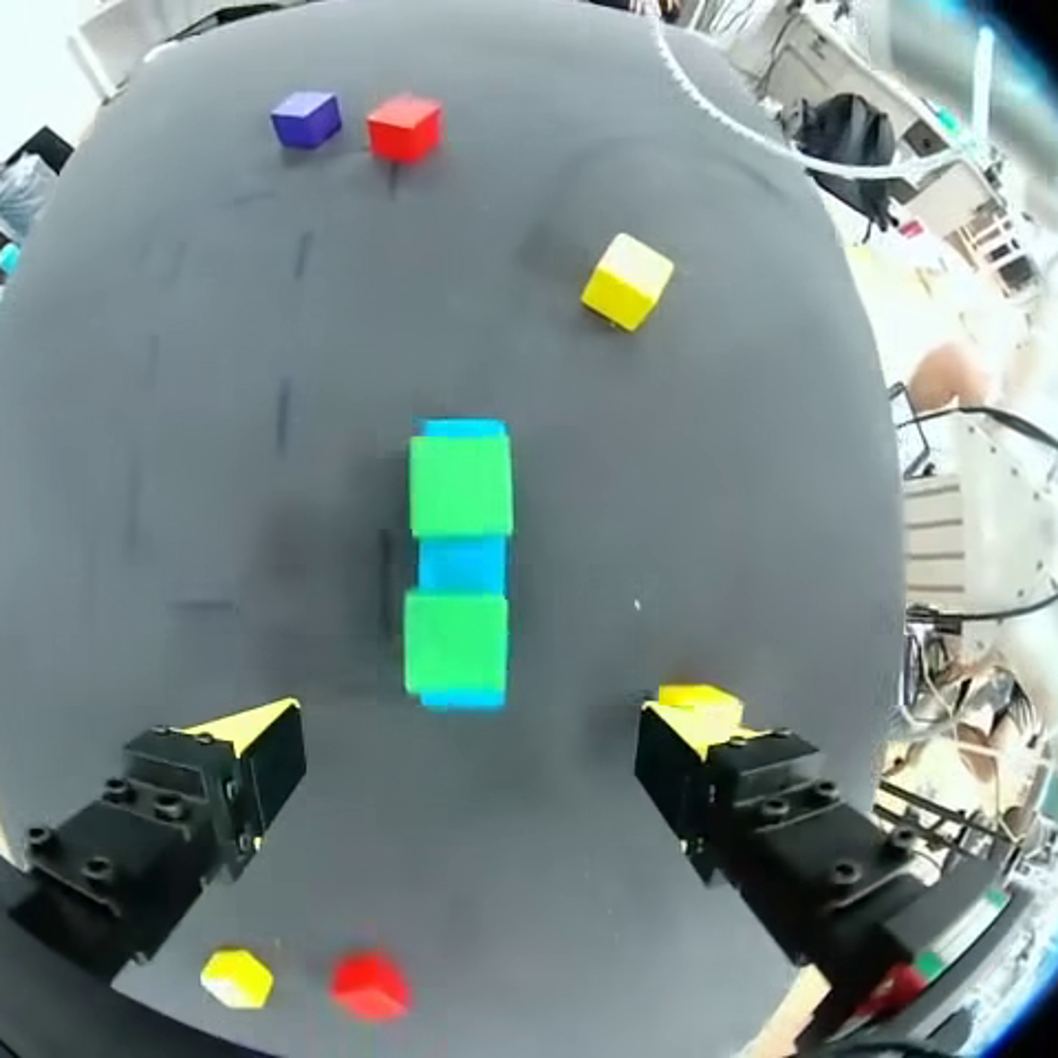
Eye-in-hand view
Query: I'm curious how wide the green cube near (459, 474) is. Report lengths in inches.
Result: 1.2 inches
Query: Which of these two is further from the camera: the green cube near (459, 474), the yellow cube near (631, 276)?
Result: The yellow cube
Query: Length of the straight line joining the green cube near (459, 474) and the yellow cube near (631, 276) (inches)?
Result: 5.1 inches
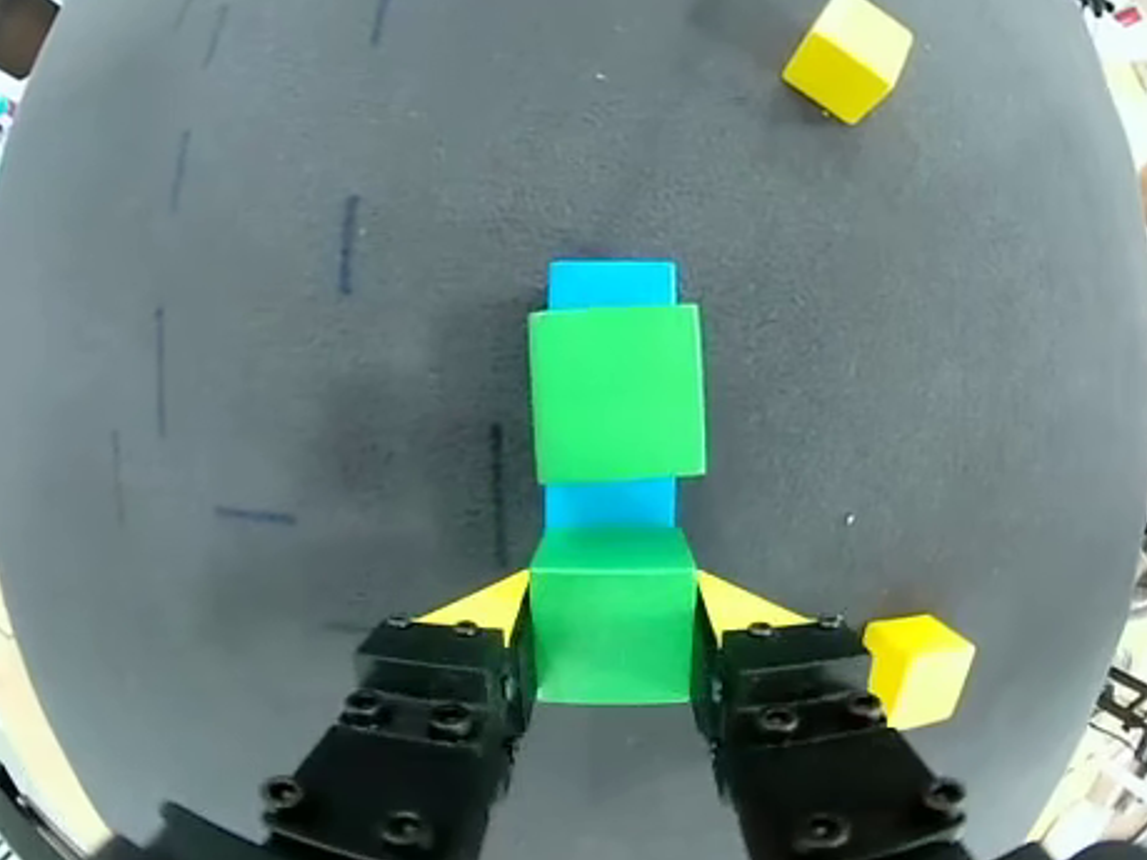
Query: Which of these two is further from the camera: the green cube near (618, 373), the yellow cube near (845, 66)?
Result: The yellow cube
Query: Length of the straight line joining the yellow cube near (845, 66) and the green cube near (618, 373) (inches)?
Result: 4.9 inches
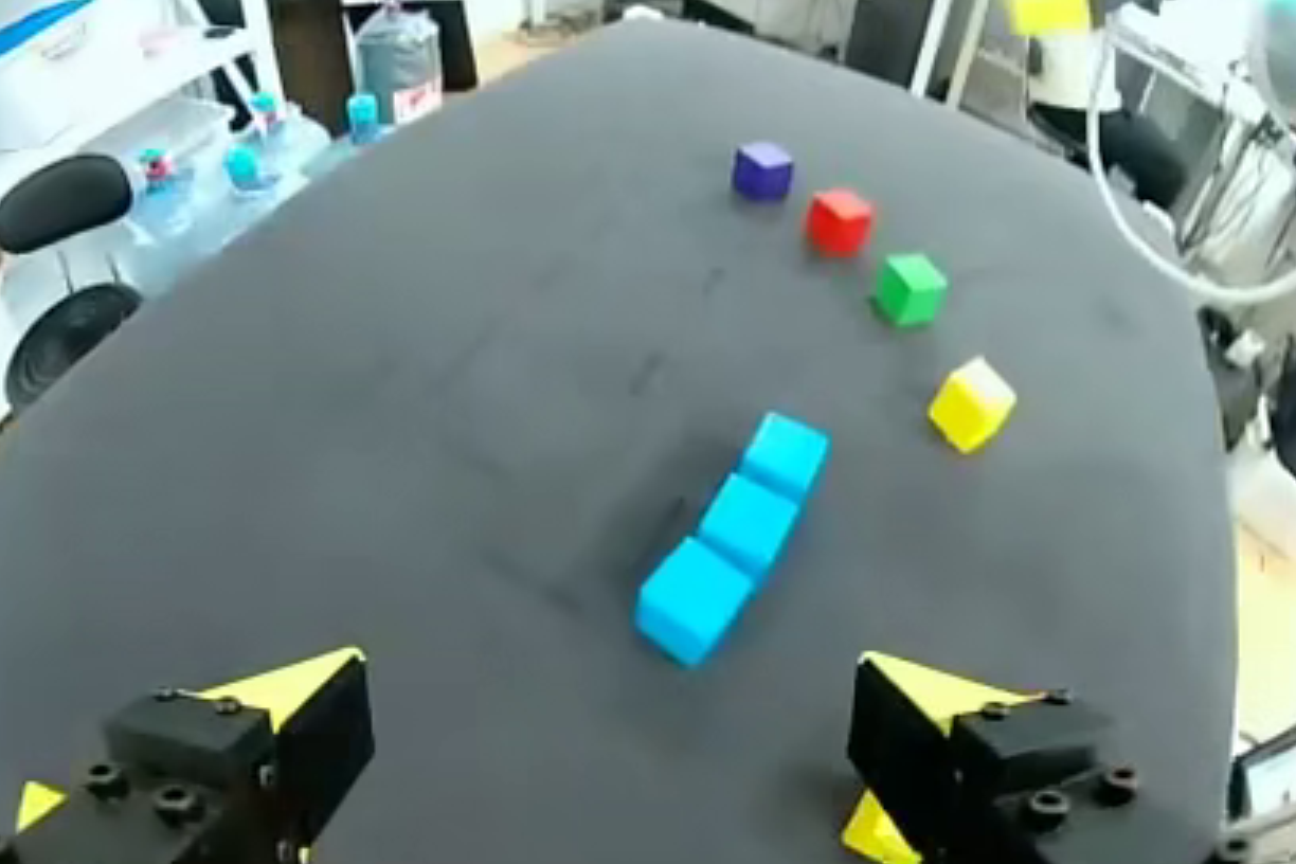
Query: Which of these two is further from the camera: the blue cube near (694, 595), the green cube near (913, 284)?
Result: The green cube
Query: Length of the straight line joining the yellow cube near (976, 401) and the green cube near (913, 284) (inches)?
Result: 3.5 inches
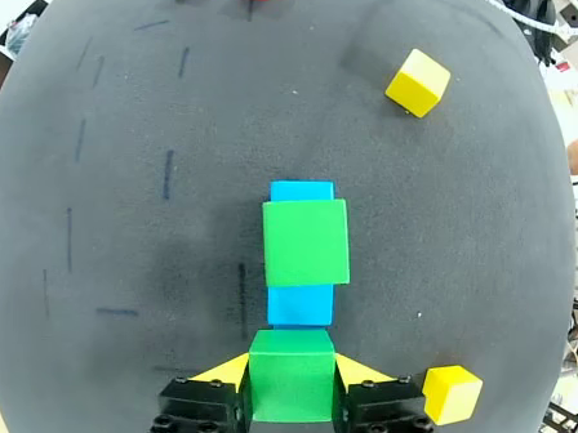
Query: Which of these two is further from the camera: the yellow cube near (417, 86), the green cube near (306, 232)?
Result: The yellow cube
Query: Length of the straight line joining the yellow cube near (417, 86) and the green cube near (306, 232) (inches)?
Result: 4.9 inches
